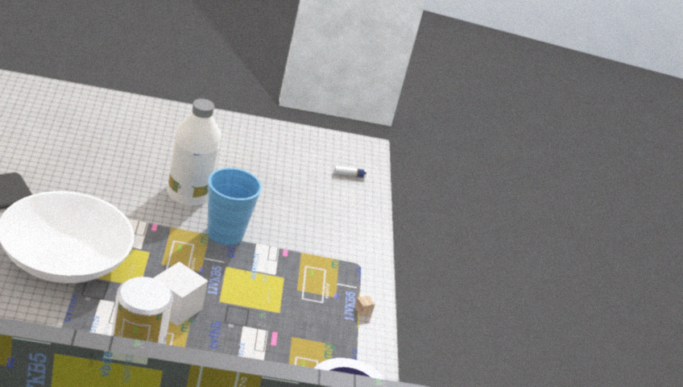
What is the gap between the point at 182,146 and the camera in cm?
178.1

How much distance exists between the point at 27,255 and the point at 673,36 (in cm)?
312.8

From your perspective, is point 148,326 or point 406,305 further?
point 406,305

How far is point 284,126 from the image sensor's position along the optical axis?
2057 mm

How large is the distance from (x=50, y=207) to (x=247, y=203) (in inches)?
10.62

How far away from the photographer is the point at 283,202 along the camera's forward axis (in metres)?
1.887

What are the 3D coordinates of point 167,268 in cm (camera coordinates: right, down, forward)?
(-23.7, 10.1, 170.9)

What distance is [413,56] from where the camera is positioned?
161.44 inches

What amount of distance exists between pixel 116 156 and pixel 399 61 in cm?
179.7

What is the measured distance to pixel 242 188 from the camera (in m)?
1.786

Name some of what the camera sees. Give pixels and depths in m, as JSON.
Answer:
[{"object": "cube", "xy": [364, 305], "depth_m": 1.702}, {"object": "battery", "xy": [349, 172], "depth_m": 1.970}]

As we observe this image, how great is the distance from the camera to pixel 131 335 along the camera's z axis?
4.826ft

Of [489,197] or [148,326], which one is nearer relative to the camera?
[148,326]

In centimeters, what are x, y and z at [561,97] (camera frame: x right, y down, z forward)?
(71.8, -31.4, 409.0)

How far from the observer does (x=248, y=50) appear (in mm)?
3909

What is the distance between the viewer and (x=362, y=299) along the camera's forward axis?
1.713m

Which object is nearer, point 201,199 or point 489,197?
point 201,199

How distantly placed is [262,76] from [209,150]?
2035 millimetres
